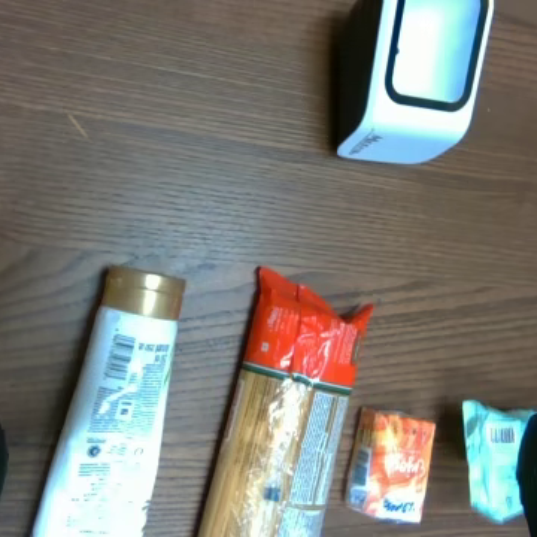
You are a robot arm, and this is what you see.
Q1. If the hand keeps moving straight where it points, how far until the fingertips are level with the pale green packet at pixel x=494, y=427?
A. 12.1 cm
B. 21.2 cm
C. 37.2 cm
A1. B.

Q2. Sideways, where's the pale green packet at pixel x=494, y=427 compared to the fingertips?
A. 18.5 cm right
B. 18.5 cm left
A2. A.

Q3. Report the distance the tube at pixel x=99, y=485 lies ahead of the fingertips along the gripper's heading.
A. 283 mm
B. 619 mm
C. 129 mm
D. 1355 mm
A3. C.

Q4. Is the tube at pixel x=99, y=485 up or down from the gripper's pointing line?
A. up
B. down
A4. B.

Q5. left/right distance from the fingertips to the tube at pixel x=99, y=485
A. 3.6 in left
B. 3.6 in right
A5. A.

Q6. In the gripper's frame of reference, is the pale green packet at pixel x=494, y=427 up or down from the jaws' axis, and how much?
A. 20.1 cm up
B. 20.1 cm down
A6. B.

